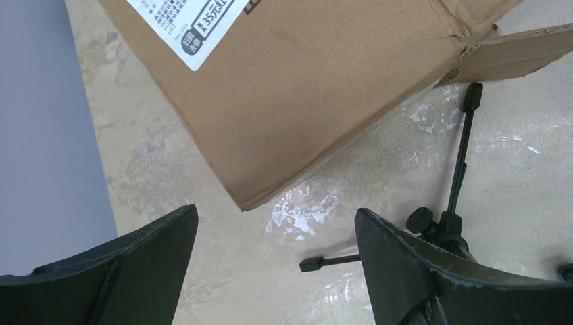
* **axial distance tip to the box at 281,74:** 45 mm
